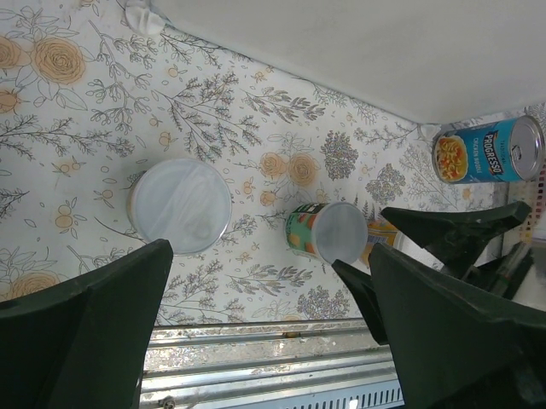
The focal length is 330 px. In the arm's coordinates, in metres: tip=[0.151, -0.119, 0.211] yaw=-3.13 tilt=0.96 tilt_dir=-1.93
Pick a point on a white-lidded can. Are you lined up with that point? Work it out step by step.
White-lidded can: pixel (179, 204)
Spot straight below the gripper: (196, 232)
Error right in the image ≈ -0.014 m
Error up in the image ≈ 0.021 m
Image right, in the arm's axes = (cos(yaw), sin(yaw)) = (cos(-3.13), sin(-3.13)) = (-1.000, -0.012)
Image up, in the arm's axes = (-sin(yaw), cos(yaw)) = (0.012, -1.000)
Move = error right × image right + error up × image up = -0.014 × (-1.000, -0.012) + 0.021 × (0.012, -1.000) = (0.014, -0.021) m
Target = tip + move = (0.151, -0.119) + (0.014, -0.021) = (0.165, -0.140) m
Distance to move = √(0.014² + (-0.021)²) = 0.025 m
Lined up (within 0.02 m)? 0.025 ≥ 0.02, so no
